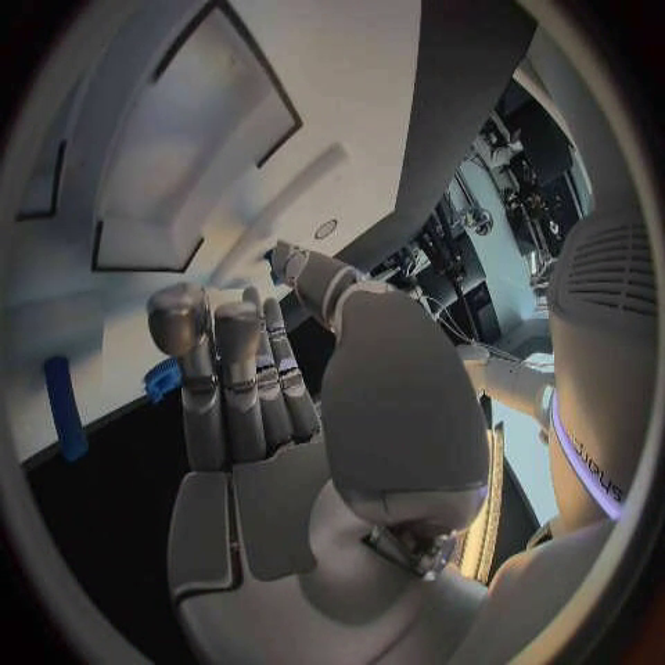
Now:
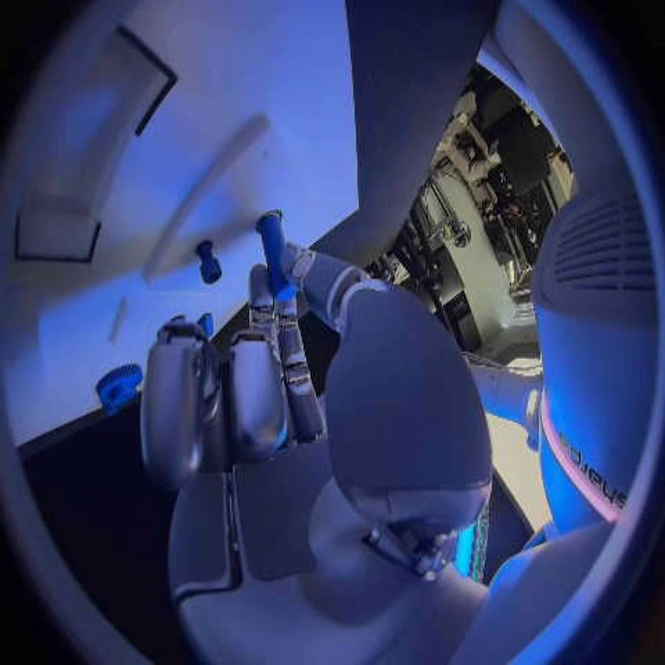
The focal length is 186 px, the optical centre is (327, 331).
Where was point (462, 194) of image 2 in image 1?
[483, 180]
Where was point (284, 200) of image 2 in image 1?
[341, 210]
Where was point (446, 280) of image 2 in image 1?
[468, 269]
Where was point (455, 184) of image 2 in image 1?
[476, 170]
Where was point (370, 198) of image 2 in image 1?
[405, 200]
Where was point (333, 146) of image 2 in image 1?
[385, 164]
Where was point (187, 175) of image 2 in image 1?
[271, 192]
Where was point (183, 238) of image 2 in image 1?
[256, 245]
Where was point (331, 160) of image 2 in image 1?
[382, 175]
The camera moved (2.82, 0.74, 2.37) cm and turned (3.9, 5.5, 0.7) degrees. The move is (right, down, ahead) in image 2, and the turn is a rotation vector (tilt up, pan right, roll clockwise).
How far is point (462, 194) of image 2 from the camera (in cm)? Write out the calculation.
In image 1: (483, 180)
Lens distortion: too large to triangulate
Depth ≈ 202.3 cm
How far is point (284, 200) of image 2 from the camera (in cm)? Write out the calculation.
In image 1: (341, 210)
Lens distortion: too large to triangulate
Depth ≈ 12.5 cm
